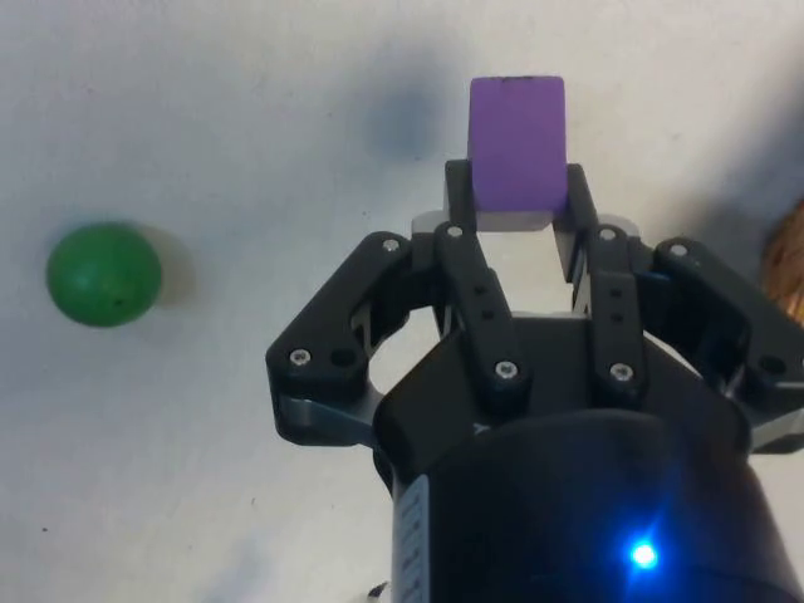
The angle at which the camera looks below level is 50 deg.
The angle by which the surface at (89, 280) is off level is 34 deg.
